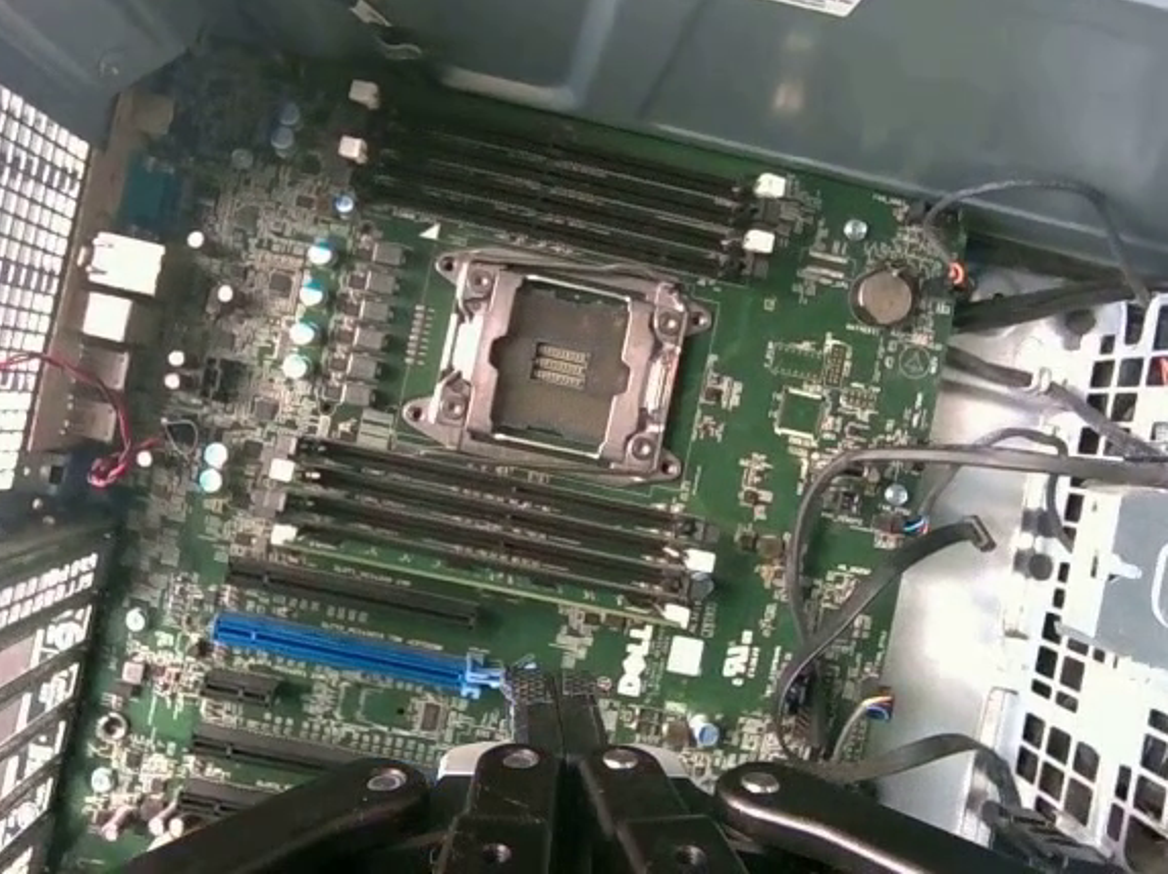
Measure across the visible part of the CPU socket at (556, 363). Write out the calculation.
Physical size ≈ 8.6 cm
Opposite edges: (444, 343), (673, 384)
Size in pixels = √((673 - 444)² + (384 - 343)²) = 233 px
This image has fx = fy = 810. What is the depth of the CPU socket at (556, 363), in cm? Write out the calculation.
Depth = focal length × physical size / size in pixels = 810 × 8.6 / 233 = 29.9 cm
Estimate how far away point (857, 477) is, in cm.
29.3
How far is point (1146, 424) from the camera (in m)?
0.288
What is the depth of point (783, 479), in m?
0.304
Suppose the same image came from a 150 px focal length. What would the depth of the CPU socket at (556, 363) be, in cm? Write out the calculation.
Depth = focal length × physical size / size in pixels = 150 × 8.6 / 233 = 5.5 cm
